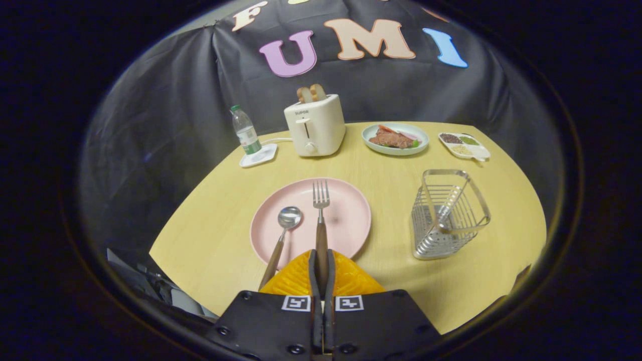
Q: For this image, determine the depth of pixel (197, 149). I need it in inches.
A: 28
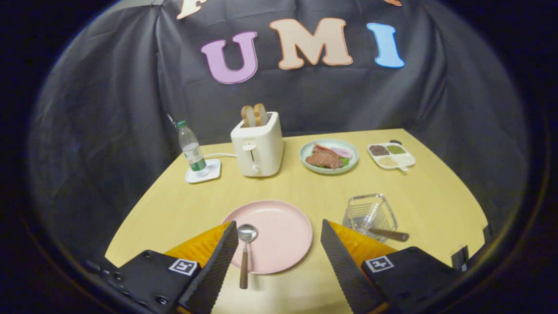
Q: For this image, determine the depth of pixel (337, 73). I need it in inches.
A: 26
